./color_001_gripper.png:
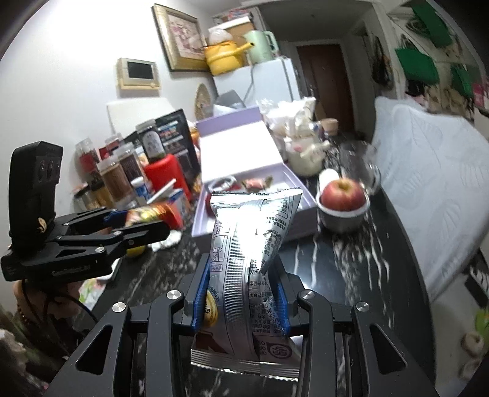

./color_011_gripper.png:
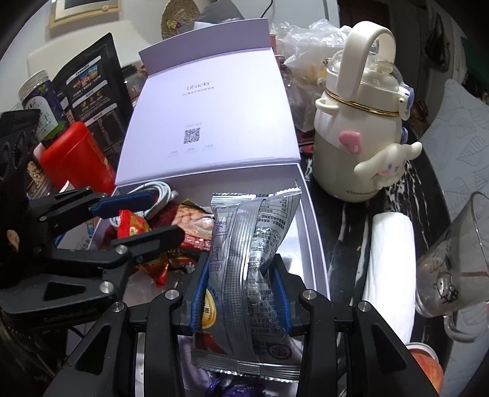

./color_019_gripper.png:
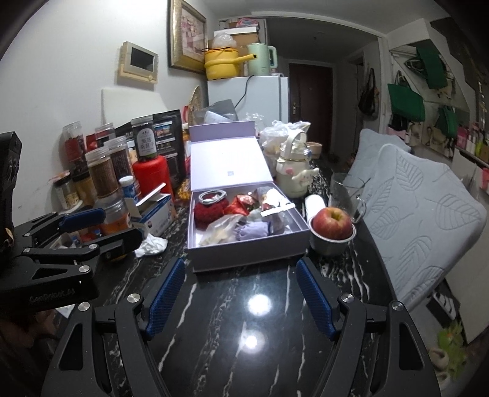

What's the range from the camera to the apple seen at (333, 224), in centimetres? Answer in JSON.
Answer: {"result_cm": 30}
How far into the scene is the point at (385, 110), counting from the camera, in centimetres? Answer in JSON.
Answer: {"result_cm": 126}
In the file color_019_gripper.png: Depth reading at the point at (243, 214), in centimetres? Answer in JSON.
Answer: {"result_cm": 39}
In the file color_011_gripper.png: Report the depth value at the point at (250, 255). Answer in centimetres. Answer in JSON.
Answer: {"result_cm": 8}
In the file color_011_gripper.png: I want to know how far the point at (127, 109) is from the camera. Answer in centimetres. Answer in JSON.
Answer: {"result_cm": 24}
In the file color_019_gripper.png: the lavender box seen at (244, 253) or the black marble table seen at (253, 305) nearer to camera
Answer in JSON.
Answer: {"result": "black marble table"}
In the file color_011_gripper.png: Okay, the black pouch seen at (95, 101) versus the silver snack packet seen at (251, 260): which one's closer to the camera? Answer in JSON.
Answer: {"result": "silver snack packet"}
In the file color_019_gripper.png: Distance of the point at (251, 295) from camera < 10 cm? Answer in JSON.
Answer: {"result": false}
